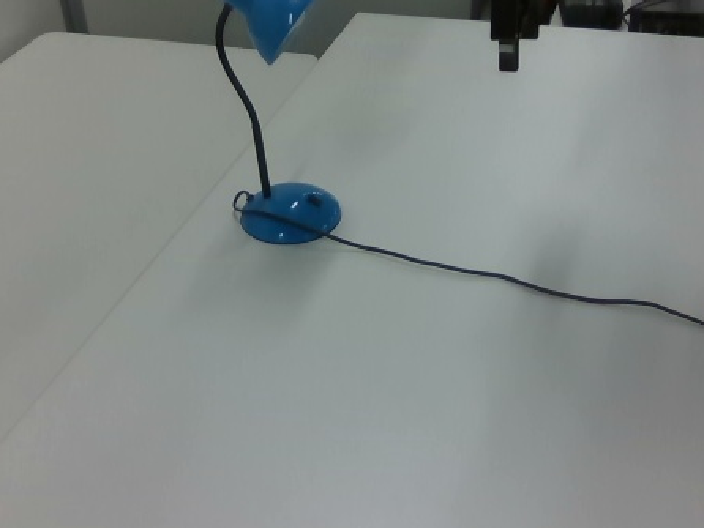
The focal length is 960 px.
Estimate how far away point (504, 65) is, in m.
1.097
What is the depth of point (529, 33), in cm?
116.8
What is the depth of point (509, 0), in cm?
103.8
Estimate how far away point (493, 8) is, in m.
1.049
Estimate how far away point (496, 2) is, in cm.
104.5
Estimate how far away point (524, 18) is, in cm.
107.3
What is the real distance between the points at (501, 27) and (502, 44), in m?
0.019
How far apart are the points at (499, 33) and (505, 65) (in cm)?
4.6
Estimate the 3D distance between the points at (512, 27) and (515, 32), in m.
0.024
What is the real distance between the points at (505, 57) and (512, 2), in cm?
7.2
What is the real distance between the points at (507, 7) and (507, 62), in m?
0.073
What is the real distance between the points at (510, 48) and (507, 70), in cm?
3.2
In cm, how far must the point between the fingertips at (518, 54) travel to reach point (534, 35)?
4.5
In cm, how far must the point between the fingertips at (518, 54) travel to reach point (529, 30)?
4.6
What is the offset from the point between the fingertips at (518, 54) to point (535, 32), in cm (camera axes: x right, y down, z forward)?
2.6, -3.2, 2.1
